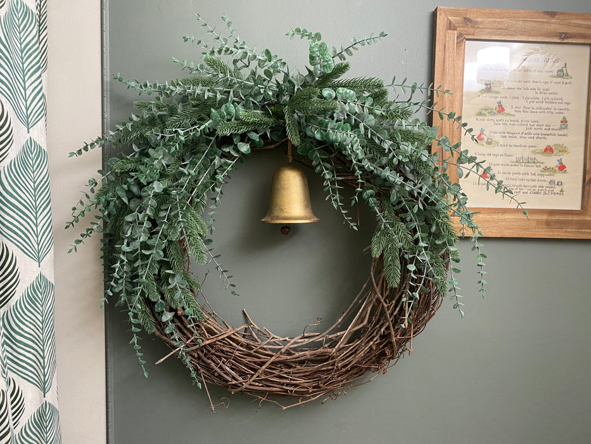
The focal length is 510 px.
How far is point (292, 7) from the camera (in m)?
0.762
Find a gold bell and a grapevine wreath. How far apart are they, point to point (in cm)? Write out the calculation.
Gold bell: at (289, 198), depth ≈ 69.4 cm
Grapevine wreath: at (320, 139), depth ≈ 66.6 cm
Offset across the image ≈ 8.7 cm
Depth offset = 69.4 − 66.6 = 2.8 cm
Total distance = √(offset across the image² + depth offset²) = √(8.7² + 2.8²) = 9.1 cm
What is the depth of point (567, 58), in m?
0.781
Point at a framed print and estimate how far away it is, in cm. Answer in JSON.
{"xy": [521, 115], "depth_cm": 78.1}
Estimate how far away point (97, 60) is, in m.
0.751
